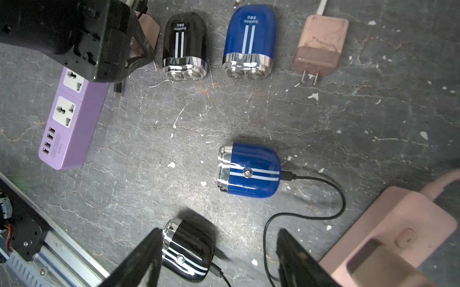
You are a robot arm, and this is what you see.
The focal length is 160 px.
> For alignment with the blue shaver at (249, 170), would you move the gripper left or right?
Hmm, right.
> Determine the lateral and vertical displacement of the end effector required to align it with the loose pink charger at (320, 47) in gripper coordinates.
It's 9.8 cm right and 9.6 cm up in the gripper's frame.
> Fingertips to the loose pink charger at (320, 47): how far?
It measures 18.5 cm.
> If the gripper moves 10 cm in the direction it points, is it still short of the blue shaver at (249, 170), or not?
No
